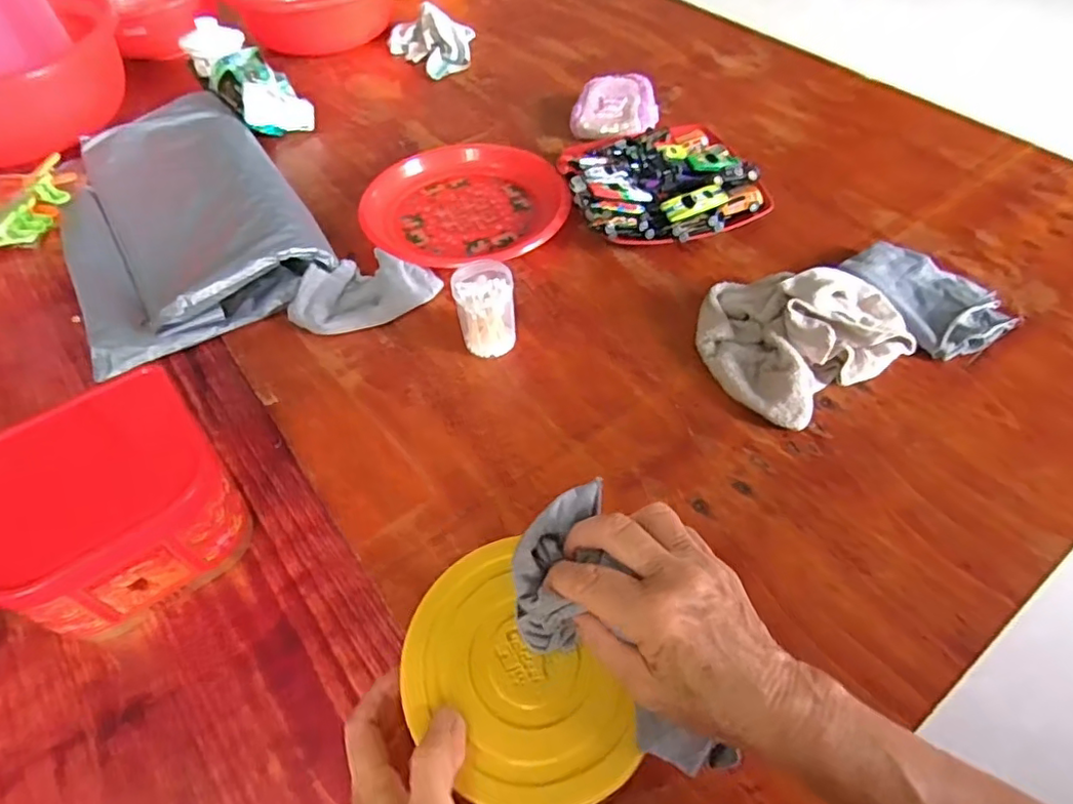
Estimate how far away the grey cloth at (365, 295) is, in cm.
62.1
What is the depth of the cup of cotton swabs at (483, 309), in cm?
56.9
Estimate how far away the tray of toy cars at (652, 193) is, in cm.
70.4
